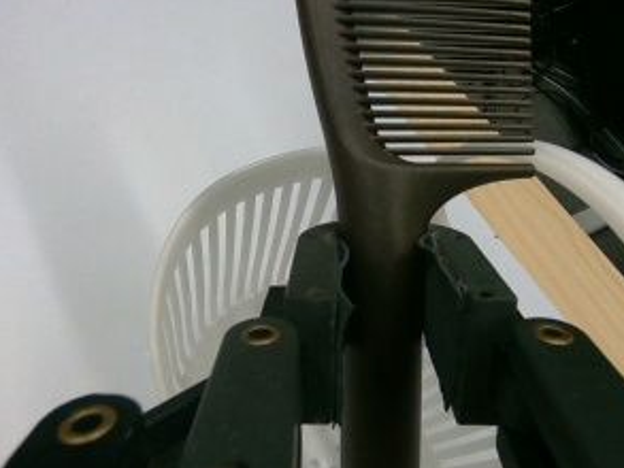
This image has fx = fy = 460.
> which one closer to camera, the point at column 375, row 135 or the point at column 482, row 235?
point at column 375, row 135
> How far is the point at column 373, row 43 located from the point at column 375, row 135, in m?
0.017
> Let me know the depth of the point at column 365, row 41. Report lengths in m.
0.086
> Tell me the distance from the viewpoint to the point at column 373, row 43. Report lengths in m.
0.086
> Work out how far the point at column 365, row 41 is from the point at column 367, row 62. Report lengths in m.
0.004
